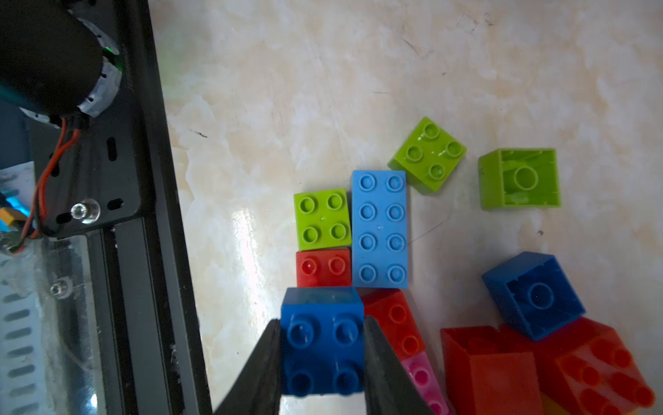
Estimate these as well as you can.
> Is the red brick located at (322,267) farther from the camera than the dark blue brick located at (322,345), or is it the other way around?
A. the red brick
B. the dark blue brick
A
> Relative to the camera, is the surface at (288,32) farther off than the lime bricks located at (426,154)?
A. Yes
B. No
A
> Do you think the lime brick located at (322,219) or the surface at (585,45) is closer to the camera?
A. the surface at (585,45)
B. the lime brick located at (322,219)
B
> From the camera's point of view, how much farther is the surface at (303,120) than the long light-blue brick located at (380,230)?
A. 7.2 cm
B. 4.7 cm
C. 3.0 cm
C
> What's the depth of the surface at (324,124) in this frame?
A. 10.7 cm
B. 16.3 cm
B
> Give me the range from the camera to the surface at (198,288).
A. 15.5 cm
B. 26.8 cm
A
